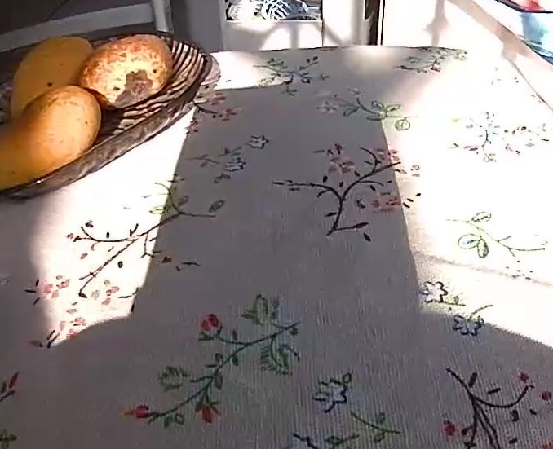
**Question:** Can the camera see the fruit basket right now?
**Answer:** yes

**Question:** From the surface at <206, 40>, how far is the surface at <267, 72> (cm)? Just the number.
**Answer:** 81.0

